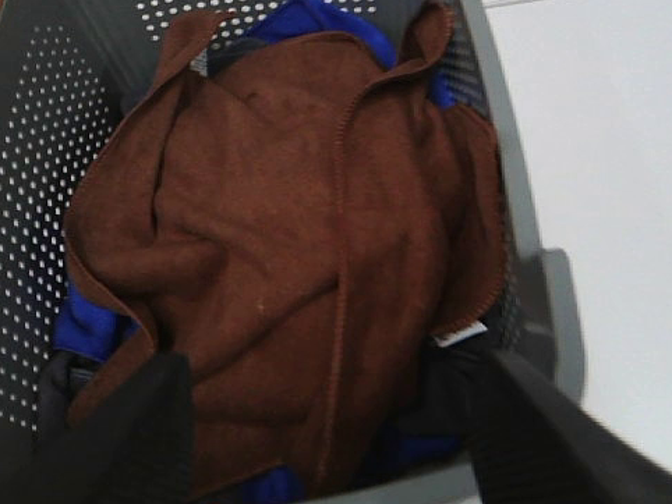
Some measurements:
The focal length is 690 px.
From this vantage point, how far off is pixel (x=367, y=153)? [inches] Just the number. 14.7
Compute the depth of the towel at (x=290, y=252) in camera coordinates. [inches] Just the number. 13.3
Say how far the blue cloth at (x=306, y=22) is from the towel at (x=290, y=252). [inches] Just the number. 9.1
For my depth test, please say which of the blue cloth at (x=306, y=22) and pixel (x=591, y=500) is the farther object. blue cloth at (x=306, y=22)
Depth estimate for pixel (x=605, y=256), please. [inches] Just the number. 17.8
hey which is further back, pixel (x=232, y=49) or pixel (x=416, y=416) pixel (x=232, y=49)
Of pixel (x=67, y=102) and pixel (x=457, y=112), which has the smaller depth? pixel (x=457, y=112)
